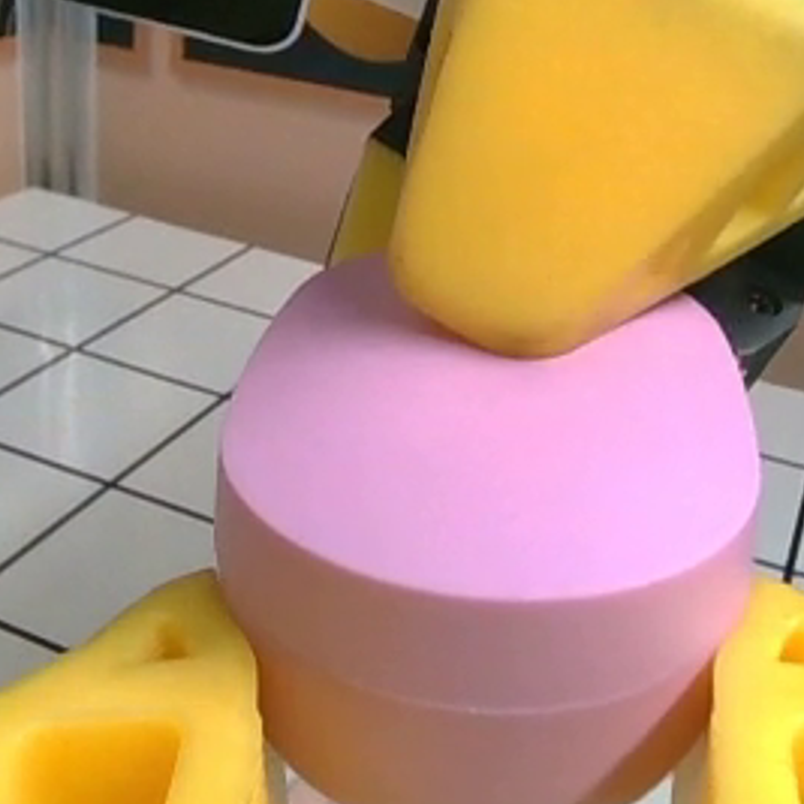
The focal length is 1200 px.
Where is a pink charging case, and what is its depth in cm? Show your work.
Location: (486, 555)
Opposite edges: (217, 522), (747, 595)
Span in the image = √((747 - 217)² + (595 - 522)²) = 535 px
Actual span ≈ 3.5 cm
Depth = focal length × actual span / span in the image = 1200 × 3.5 / 535 = 7.9 cm
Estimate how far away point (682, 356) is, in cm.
9.3
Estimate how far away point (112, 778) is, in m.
0.07
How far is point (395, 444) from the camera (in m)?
0.08
